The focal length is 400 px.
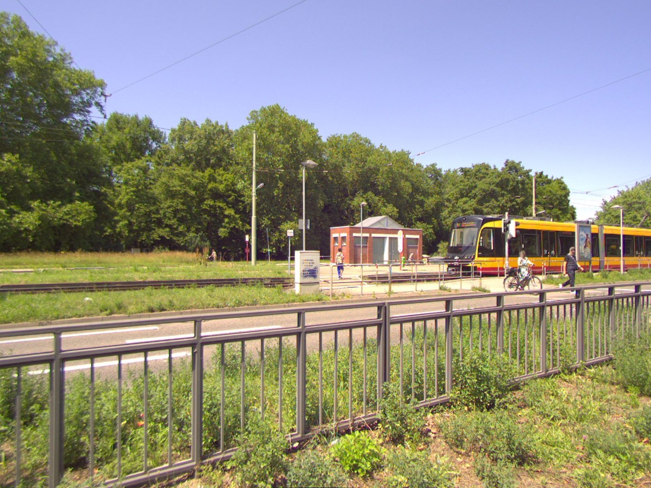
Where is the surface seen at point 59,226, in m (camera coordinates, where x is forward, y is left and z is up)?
(37.69, 25.39, 1.58)

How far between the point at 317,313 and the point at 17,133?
4006 centimetres

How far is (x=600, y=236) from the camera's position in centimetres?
2846

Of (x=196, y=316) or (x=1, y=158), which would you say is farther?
(x=1, y=158)

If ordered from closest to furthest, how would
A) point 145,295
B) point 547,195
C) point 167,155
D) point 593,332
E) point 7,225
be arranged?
1. point 593,332
2. point 145,295
3. point 7,225
4. point 167,155
5. point 547,195

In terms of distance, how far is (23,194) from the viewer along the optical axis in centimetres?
3704

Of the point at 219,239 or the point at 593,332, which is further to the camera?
the point at 219,239

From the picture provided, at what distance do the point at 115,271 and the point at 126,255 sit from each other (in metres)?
18.5

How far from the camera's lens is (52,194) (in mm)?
39420

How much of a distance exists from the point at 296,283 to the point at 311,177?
4825 centimetres

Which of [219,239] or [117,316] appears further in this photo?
[219,239]

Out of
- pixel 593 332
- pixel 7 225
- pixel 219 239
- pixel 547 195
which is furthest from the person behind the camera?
pixel 547 195

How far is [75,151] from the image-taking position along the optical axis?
43.0 metres

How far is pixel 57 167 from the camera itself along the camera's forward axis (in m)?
39.2

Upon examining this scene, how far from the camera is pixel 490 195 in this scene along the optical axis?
6278 cm

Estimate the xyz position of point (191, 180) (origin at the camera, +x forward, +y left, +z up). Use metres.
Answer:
(51.01, 17.14, 7.77)

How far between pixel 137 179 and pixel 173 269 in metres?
41.8

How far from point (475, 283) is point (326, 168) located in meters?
53.4

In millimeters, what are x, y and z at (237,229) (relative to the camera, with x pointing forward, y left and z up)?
(54731, 12087, 1868)

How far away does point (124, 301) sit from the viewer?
9802mm

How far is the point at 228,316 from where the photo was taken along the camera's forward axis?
31.1ft

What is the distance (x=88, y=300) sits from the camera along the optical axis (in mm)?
9732

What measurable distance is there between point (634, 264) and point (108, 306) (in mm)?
29250
